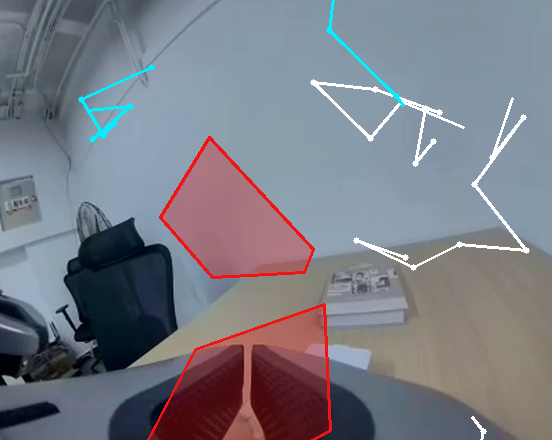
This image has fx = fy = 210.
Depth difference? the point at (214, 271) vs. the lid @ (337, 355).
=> Roughly 928 mm.
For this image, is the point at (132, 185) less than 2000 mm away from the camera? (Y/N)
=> Y.
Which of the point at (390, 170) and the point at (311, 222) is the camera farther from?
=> The point at (311, 222).
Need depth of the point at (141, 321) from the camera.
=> Roughly 721 mm.
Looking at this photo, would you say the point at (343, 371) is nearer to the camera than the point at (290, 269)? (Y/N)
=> Y.
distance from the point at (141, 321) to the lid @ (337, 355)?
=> Roughly 850 mm.
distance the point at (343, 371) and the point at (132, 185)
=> Roughly 1742 mm.
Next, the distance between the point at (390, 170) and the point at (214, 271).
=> Roughly 1027 mm.
